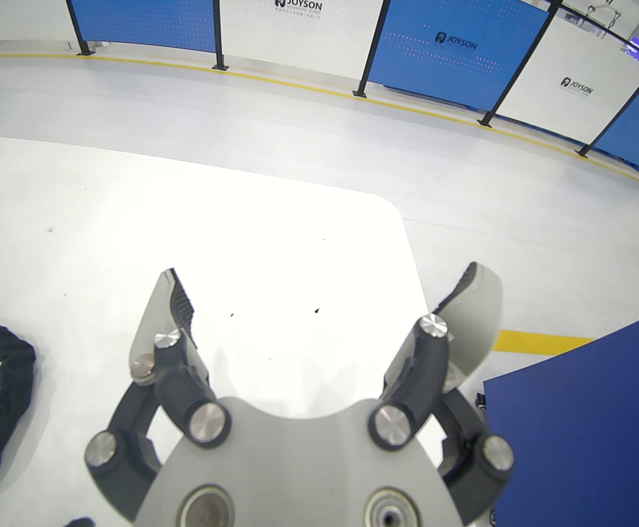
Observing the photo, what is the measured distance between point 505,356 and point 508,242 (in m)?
0.76

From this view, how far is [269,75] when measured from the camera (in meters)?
2.28

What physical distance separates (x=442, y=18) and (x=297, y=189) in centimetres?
271.0

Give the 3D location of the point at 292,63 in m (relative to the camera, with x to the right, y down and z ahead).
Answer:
(-0.263, -1.872, 2.171)

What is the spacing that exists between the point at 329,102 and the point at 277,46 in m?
0.69

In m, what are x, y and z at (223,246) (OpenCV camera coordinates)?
(-0.126, -0.021, 0.309)

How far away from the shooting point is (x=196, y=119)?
1586 mm

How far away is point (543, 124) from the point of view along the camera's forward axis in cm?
257.6

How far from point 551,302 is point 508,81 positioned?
2338mm

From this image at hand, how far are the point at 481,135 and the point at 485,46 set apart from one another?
2.534 feet

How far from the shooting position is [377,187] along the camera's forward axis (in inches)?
60.20

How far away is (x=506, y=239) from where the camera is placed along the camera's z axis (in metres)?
1.47

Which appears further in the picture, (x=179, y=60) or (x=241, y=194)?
(x=179, y=60)

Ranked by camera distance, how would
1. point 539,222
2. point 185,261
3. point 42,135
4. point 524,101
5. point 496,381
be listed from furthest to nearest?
point 524,101, point 539,222, point 42,135, point 496,381, point 185,261

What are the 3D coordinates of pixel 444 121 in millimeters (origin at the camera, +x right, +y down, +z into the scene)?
(1264, -1439, 2428)

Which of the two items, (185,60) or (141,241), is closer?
(141,241)

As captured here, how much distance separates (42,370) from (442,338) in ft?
1.02

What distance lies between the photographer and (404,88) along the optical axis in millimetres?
2365

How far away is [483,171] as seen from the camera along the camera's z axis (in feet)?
6.38

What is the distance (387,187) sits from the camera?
1547 millimetres

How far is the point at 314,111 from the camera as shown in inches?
77.76

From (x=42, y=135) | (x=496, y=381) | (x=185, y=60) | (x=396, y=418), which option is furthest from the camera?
(x=185, y=60)

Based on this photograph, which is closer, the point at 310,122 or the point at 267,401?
the point at 267,401
